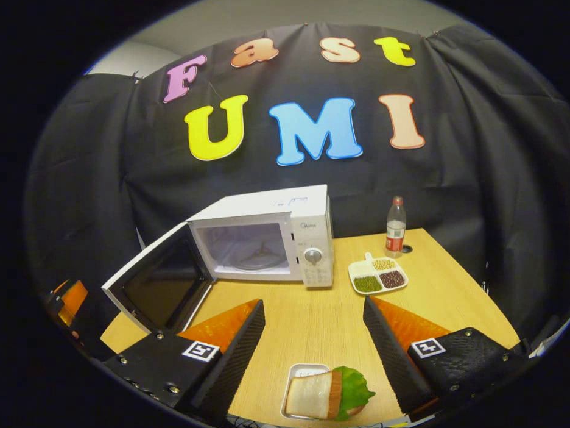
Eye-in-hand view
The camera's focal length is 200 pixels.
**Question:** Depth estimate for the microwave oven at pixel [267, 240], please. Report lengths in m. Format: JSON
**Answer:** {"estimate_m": 0.634}

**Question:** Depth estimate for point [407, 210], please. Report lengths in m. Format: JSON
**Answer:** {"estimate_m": 0.713}

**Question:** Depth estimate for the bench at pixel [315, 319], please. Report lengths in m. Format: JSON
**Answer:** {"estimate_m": 0.388}

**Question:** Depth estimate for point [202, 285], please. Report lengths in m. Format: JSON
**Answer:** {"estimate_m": 0.519}

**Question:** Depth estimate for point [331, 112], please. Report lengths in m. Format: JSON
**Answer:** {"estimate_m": 0.664}

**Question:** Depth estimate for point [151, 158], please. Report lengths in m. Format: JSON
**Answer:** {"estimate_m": 0.804}

